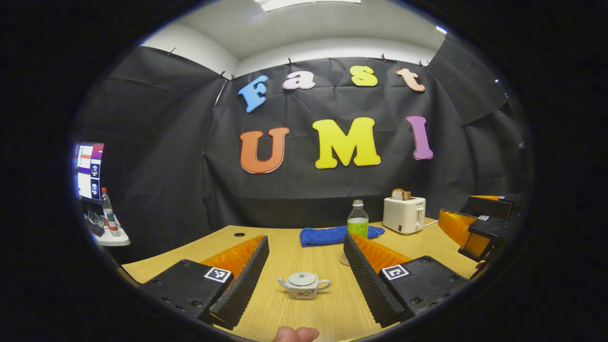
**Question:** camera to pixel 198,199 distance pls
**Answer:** It's roughly 76.6 cm from the lens.

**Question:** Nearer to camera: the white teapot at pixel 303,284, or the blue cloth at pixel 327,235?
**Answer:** It's the white teapot.

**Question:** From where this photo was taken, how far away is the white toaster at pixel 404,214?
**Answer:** I'd say 47.9 cm.

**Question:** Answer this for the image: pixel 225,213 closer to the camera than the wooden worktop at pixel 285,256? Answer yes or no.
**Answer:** No

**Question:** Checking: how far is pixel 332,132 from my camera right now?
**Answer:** The depth is 78.0 cm.

